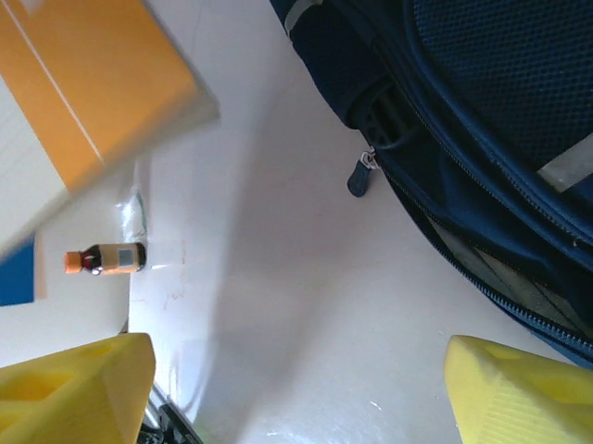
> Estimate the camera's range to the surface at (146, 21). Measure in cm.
approx. 12.4 centimeters
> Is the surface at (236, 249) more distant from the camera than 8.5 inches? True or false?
true
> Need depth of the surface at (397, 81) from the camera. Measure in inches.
approx. 6.7 inches
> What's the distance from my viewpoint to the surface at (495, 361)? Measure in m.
approx. 0.076 meters
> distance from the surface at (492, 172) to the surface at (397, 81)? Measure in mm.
approx. 63 millimeters
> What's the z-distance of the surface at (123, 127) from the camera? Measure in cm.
approx. 12.6 centimeters
